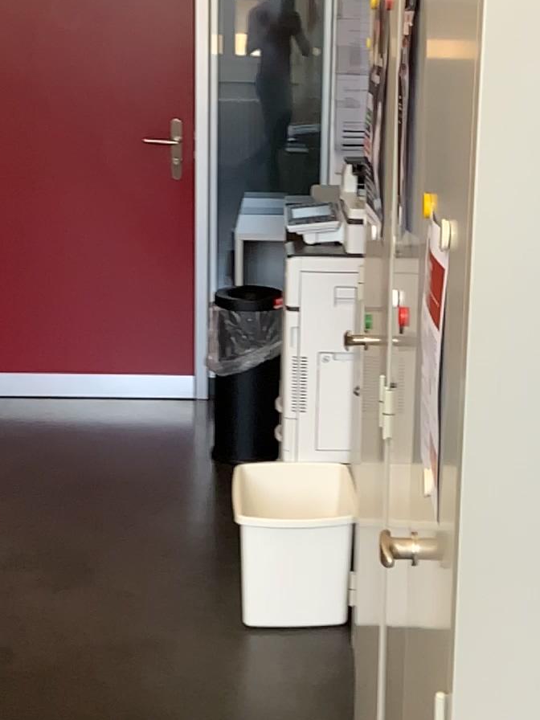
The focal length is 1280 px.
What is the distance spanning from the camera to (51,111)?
16.2ft

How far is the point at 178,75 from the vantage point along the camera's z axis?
4905 mm

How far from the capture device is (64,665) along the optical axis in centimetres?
322

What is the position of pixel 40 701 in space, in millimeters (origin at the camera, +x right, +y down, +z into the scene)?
(-529, 787, 3062)

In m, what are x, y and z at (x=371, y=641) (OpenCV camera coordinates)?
(0.18, 0.51, 2.34)

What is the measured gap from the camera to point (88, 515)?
13.5 feet

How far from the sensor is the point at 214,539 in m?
3.95

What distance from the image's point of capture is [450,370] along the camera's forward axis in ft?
3.96

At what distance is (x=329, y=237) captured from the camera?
10.6ft

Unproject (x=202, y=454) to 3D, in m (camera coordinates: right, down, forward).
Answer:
(-0.23, 0.33, 4.57)

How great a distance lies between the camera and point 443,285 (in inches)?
48.8

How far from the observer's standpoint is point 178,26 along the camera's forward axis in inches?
192
